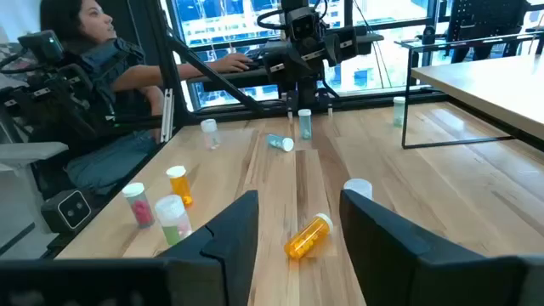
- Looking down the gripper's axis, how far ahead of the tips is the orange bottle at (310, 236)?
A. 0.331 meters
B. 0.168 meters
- B. 0.168 meters
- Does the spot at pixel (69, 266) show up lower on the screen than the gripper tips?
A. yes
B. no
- A. yes
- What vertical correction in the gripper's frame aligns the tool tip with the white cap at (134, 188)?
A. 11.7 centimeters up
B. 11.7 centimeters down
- B. 11.7 centimeters down
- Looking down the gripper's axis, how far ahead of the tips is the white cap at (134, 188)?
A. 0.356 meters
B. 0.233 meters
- B. 0.233 meters
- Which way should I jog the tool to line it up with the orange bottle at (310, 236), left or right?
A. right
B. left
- A. right
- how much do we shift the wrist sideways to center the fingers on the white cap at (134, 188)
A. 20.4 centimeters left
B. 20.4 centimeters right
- A. 20.4 centimeters left
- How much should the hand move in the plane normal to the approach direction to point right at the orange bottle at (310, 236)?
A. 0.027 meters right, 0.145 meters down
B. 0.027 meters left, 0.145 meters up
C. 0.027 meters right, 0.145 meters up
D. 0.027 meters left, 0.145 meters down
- A. 0.027 meters right, 0.145 meters down
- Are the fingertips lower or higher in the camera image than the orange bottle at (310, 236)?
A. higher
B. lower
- A. higher
